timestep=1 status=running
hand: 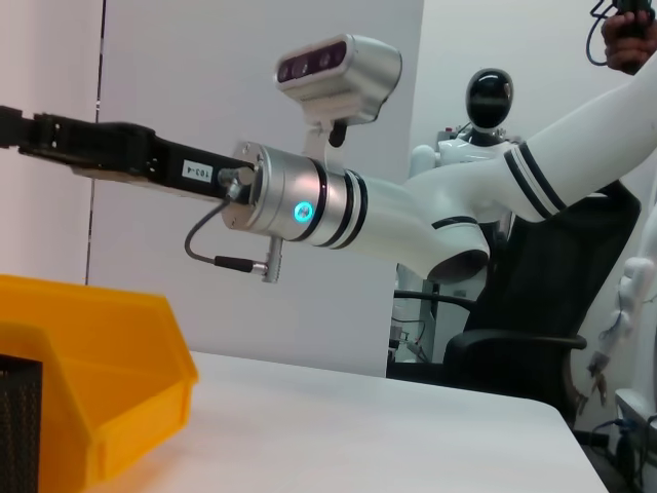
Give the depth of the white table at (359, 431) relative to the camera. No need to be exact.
0.6 m
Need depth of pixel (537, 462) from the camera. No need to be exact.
0.5 m
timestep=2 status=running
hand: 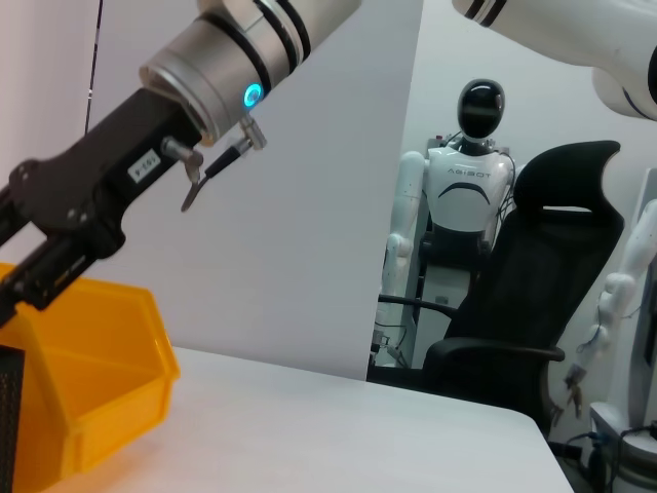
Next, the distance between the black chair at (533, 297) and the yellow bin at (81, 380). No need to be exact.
1.5 m
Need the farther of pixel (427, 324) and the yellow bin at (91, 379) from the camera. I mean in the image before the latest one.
pixel (427, 324)
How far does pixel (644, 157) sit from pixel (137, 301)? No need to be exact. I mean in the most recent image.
2.5 m
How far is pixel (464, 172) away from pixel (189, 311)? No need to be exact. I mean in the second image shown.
1.6 m
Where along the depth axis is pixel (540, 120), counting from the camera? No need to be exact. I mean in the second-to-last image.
2.5 m
